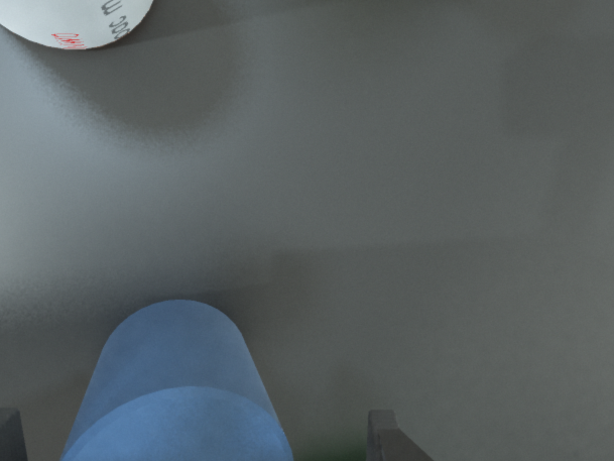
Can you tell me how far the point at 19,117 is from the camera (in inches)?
5.52

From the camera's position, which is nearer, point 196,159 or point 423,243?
point 196,159

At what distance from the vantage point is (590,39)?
0.638 feet

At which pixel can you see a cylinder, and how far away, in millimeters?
[174, 420], 92 millimeters

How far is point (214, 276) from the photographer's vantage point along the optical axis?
0.531 feet

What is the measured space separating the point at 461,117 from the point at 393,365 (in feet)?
0.341

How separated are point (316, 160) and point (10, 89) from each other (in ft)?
0.314

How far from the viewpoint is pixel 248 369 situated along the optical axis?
0.119 meters

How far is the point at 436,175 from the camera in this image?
0.181 metres

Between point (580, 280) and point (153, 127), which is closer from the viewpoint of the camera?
point (153, 127)

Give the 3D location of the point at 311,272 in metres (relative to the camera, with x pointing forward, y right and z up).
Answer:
(0.172, 0.002, -0.016)

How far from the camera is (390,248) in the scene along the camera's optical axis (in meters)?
0.180

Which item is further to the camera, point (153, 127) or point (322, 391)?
point (322, 391)

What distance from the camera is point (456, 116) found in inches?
7.12

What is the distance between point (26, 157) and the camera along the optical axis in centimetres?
14.2

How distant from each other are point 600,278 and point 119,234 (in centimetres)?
21.1

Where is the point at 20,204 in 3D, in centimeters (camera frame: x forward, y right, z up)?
(14.3, -8.7, 0.8)

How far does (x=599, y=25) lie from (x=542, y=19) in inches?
1.21
